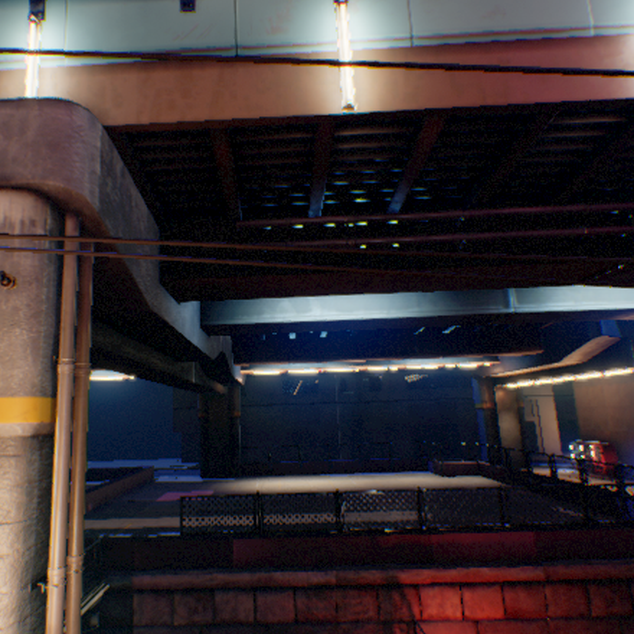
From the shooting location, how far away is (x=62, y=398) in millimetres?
5851

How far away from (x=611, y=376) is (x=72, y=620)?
114 ft

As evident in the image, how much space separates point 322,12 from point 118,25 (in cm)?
333

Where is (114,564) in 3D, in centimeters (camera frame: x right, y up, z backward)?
(-622, -758, -1328)

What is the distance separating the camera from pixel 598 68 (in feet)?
25.8

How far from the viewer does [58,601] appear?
5.36m

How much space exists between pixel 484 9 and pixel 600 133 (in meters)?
3.13

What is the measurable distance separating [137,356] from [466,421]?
41762 millimetres

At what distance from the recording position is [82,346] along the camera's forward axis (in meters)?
6.54

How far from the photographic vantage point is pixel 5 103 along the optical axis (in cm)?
606

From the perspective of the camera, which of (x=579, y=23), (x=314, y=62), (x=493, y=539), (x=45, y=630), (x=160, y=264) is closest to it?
(x=314, y=62)

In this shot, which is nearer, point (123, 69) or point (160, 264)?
point (123, 69)

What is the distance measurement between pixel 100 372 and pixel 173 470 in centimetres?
1627

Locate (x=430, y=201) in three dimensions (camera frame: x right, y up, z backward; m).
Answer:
(2.49, 2.62, -10.93)

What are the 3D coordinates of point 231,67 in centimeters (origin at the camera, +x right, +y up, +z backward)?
(-141, 400, -739)

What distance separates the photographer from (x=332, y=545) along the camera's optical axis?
1399 centimetres

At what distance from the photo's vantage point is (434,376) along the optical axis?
162 ft

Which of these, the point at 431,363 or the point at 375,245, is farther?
the point at 431,363

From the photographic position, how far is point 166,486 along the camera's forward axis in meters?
30.3

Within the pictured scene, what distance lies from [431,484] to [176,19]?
2815cm

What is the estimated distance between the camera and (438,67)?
345cm

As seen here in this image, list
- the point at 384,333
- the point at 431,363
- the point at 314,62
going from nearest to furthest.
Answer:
the point at 314,62
the point at 384,333
the point at 431,363

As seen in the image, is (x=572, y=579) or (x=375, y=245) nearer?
(x=375, y=245)
